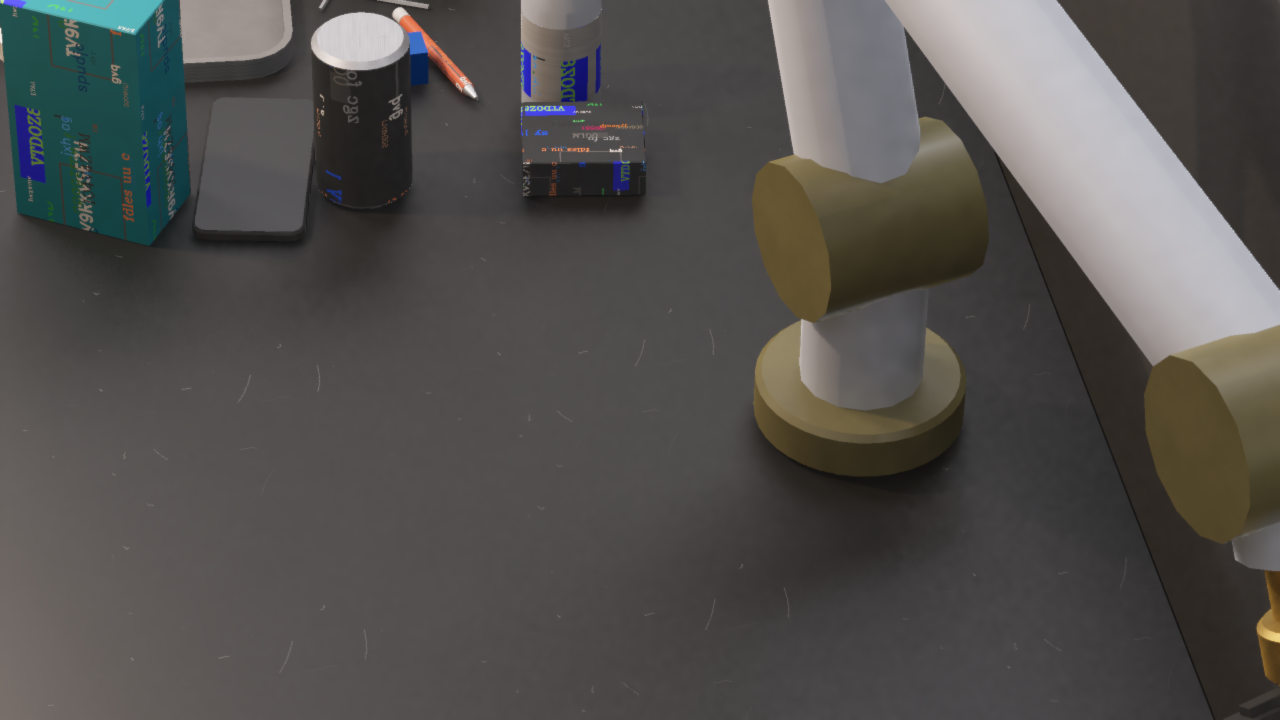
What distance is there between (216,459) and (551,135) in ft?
1.24

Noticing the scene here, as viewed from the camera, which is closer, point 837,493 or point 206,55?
point 837,493

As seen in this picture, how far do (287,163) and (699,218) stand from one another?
28.7cm

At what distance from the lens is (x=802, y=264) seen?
9.106ft

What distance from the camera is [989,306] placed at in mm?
2990

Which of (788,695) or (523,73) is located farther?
(523,73)

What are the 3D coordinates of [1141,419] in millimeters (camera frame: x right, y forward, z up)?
(340, 3054, -40)

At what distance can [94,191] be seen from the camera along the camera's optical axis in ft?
9.89

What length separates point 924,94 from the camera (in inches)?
125.17

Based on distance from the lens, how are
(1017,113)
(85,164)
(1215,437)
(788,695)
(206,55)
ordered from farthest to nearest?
(206,55), (85,164), (788,695), (1017,113), (1215,437)

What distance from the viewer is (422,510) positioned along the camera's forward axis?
281.8 centimetres

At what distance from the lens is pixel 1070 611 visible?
9.034ft

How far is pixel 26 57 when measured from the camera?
9.731ft

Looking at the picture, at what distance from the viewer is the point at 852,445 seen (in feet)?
9.28

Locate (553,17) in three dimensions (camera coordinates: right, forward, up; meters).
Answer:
(-0.059, 3.090, 0.235)

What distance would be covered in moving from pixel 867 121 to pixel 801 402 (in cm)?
20.6

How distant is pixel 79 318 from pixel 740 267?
0.44 metres
